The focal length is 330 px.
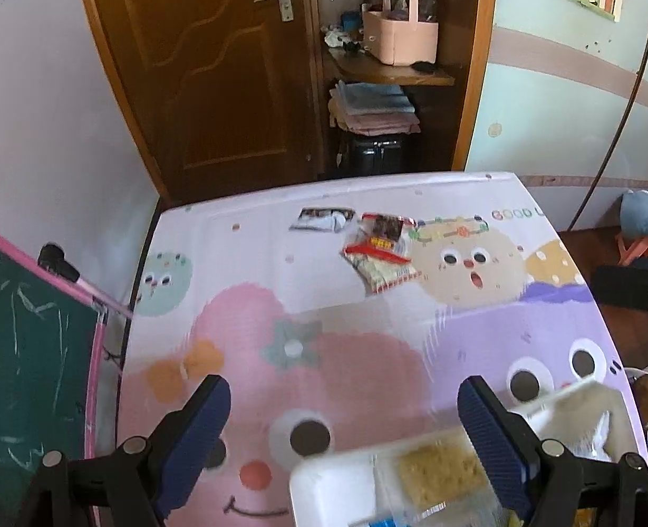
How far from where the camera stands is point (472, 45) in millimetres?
613

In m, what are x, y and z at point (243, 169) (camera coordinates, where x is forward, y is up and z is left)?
(1.515, 0.466, 0.393)

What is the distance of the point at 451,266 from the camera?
0.40 meters

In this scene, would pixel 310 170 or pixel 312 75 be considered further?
pixel 310 170

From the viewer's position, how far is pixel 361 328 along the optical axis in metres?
0.36

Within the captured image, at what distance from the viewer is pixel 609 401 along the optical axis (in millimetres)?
202

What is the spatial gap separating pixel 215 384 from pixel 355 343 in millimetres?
263

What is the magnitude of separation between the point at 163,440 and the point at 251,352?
0.953 feet

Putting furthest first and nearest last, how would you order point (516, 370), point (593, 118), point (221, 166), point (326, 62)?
point (221, 166)
point (326, 62)
point (593, 118)
point (516, 370)

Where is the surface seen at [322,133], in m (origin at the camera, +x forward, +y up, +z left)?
(1.423, 0.606, 0.010)

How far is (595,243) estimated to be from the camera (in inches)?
49.10

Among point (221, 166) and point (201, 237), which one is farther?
point (221, 166)

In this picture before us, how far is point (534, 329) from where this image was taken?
0.33m

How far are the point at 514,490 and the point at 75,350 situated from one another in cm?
66.9

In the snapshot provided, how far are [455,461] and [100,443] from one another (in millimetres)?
1047

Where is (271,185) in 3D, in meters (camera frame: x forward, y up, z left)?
(1.604, 0.398, 0.265)

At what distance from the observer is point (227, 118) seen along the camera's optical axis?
4.266ft

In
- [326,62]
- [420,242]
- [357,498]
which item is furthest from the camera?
[326,62]

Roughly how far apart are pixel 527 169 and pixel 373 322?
0.99m

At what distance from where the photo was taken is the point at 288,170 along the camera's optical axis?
1551 millimetres

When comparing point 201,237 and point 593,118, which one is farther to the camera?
point 593,118

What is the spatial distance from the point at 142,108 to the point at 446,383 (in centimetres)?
153.5

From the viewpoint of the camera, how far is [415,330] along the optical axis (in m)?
0.35
